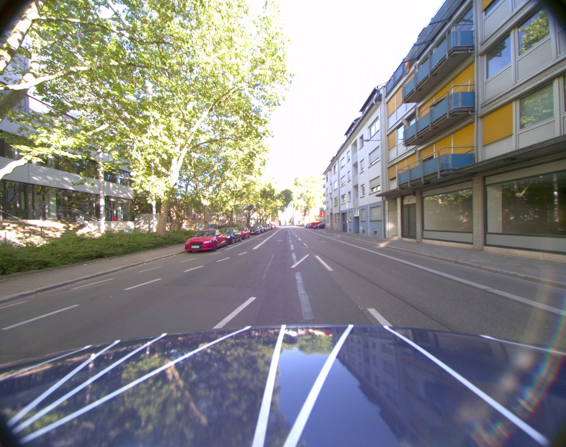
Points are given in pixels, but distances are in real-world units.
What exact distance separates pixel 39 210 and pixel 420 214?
105ft

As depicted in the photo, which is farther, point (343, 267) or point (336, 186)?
point (336, 186)

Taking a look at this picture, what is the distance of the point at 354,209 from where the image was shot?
85.2 ft

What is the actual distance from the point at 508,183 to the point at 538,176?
2.97 ft

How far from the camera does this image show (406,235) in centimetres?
1463

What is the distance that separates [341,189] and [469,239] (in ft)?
75.9

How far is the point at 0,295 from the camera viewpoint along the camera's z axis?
17.2ft

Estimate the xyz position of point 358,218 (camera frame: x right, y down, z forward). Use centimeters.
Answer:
(977, -98, 2603)

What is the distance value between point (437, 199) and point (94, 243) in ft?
65.7

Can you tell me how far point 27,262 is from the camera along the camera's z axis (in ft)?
22.5

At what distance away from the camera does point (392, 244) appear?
1360 cm

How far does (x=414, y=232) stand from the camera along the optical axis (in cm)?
1374

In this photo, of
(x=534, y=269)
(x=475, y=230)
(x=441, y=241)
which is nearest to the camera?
(x=534, y=269)

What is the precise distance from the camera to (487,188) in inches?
343

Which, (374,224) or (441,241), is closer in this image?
(441,241)

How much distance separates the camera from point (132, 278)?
696 centimetres

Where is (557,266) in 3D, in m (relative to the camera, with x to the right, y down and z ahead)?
(8.83, 1.32, 6.43)

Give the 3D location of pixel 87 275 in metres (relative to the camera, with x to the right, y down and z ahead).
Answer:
(-7.15, 1.80, 7.24)

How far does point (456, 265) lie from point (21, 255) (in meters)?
15.6

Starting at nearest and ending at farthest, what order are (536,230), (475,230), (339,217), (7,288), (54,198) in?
1. (7,288)
2. (475,230)
3. (536,230)
4. (54,198)
5. (339,217)

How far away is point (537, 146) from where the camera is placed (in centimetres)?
692

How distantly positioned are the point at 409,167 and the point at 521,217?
8.41 metres

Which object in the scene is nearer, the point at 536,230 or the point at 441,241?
the point at 441,241
